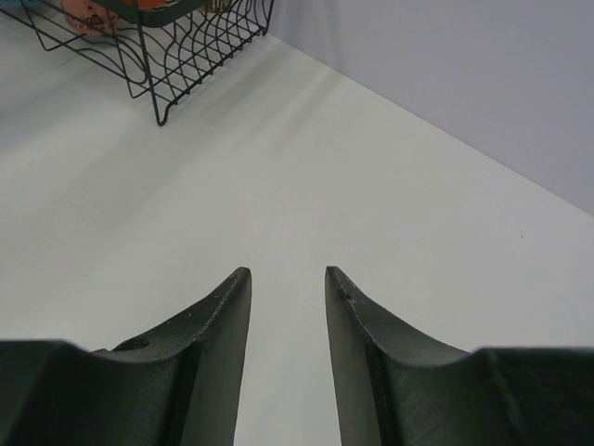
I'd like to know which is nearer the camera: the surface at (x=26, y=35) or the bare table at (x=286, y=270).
the bare table at (x=286, y=270)

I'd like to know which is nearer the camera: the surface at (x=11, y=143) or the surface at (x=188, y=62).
the surface at (x=11, y=143)

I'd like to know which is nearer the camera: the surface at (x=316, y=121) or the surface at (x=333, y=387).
the surface at (x=333, y=387)

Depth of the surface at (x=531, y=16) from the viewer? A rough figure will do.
43 centimeters

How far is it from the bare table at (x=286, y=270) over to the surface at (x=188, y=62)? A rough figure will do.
35 centimeters

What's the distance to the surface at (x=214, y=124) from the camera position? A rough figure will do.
48 centimeters

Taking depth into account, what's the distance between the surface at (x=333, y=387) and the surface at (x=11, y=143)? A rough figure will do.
44 centimeters

